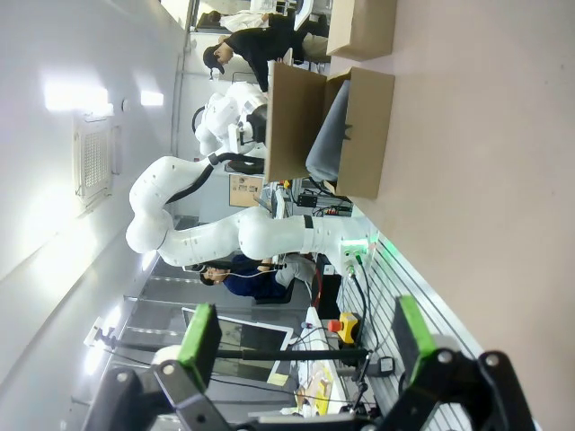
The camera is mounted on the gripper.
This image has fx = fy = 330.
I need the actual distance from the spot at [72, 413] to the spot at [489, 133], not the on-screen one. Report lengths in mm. About 3438mm
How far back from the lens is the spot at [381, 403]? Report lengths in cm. About 71.8cm
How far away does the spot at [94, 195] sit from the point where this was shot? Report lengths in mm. About 2707mm
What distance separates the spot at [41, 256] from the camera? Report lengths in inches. About 76.2in
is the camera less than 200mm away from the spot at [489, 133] No
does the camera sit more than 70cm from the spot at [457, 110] No
